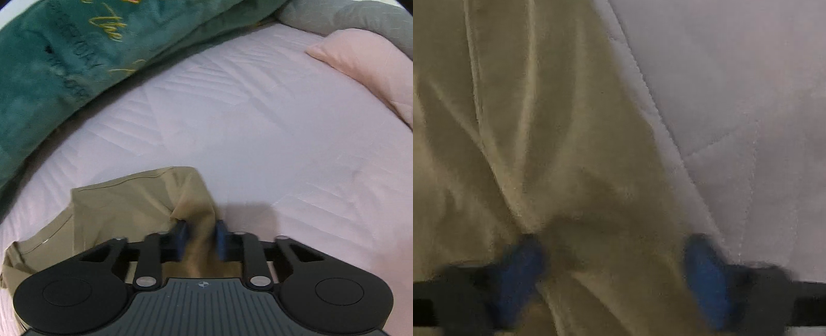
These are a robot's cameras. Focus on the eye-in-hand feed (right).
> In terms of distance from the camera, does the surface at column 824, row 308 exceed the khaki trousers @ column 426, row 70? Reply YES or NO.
NO
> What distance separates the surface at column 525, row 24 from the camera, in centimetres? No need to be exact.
16 cm or so.
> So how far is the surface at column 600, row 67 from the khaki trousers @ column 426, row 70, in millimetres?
They're about 91 mm apart.
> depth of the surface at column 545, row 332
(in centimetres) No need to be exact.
14 cm from the camera.
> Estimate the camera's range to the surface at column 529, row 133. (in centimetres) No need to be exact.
Close to 14 cm.
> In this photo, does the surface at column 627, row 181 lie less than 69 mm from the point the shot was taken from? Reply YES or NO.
NO
